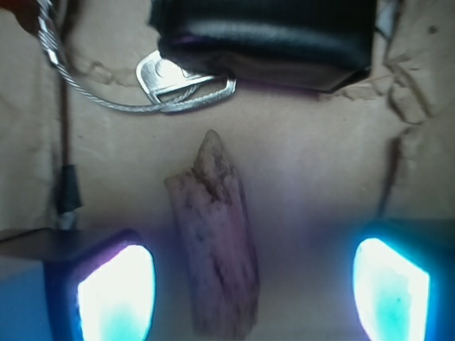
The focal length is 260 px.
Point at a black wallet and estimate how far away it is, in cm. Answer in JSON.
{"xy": [266, 15], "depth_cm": 5.3}
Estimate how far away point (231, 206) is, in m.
0.08
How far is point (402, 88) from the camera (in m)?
0.08
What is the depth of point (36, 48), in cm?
7.3
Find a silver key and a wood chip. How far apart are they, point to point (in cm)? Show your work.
Silver key: at (179, 87), depth ~ 7.9 cm
Wood chip: at (213, 238), depth ~ 7.6 cm
Difference across the image ~ 4.6 cm
Depth difference = 7.9 - 7.6 = 0.3 cm
Straight-line distance = sqrt(difference across the image**2 + depth difference**2) = sqrt(4.6**2 + 0.3**2) = 4.6 cm
